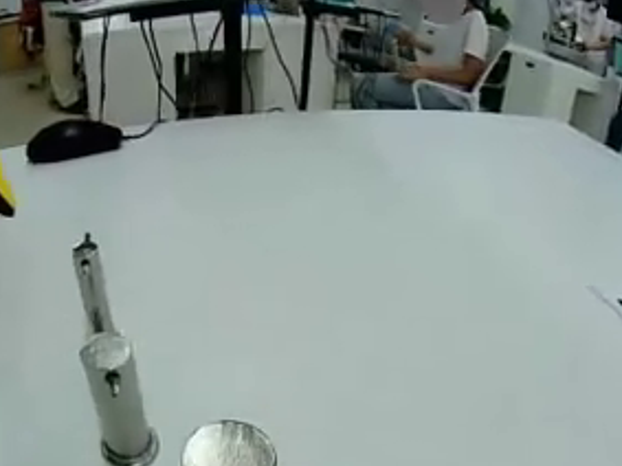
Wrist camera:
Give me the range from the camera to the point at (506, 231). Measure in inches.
16.6 in
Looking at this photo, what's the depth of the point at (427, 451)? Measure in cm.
20.5 cm
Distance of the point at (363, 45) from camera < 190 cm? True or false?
false
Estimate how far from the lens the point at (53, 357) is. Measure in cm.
21.9 cm
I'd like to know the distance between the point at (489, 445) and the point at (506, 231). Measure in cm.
25.3 cm
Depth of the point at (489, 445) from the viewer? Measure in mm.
211 mm
